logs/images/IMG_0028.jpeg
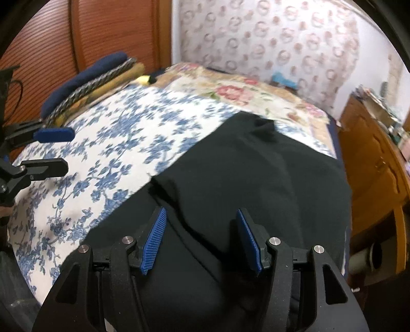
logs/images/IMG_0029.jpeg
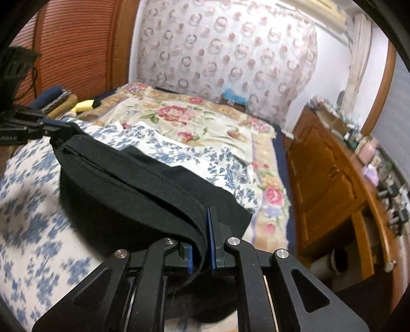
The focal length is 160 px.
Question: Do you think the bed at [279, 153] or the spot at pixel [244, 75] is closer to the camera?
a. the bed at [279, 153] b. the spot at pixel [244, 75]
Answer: a.

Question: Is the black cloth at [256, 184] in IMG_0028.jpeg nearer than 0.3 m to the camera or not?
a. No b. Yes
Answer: b.

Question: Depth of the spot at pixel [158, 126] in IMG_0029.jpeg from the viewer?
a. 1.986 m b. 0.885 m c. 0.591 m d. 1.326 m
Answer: b.

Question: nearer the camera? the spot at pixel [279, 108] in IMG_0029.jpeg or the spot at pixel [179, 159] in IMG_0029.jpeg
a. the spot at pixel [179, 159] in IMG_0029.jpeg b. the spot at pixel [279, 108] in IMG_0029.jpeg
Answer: a.

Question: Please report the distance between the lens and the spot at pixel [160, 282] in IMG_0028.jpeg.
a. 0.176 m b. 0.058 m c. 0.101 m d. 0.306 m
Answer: c.

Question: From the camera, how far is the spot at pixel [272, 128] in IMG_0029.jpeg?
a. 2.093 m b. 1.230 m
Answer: b.

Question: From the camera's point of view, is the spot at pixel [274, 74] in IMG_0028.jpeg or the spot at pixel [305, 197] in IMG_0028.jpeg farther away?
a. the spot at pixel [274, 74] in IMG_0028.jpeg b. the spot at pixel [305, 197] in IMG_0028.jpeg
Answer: a.

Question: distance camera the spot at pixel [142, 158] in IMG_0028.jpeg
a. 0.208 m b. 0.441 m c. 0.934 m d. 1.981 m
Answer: a.

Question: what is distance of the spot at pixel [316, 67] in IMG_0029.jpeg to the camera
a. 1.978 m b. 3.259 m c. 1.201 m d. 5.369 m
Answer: c.

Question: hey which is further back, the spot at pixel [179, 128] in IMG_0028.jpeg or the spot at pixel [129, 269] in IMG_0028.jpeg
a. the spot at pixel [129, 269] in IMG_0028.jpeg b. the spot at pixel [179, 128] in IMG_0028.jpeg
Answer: b.

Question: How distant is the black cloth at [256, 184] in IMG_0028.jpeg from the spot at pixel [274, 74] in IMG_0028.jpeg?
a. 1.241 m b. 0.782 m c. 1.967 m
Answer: c.

